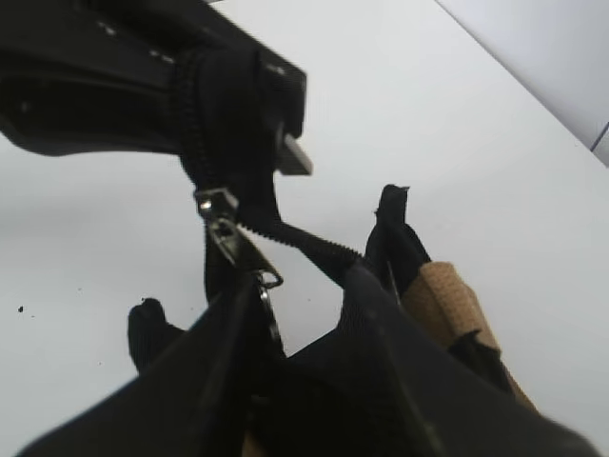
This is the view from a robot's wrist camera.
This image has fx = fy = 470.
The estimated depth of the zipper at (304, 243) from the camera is 11.7 centimetres.
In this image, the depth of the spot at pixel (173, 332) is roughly 14.9 centimetres.
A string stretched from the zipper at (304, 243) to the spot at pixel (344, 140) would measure 34.3 centimetres.
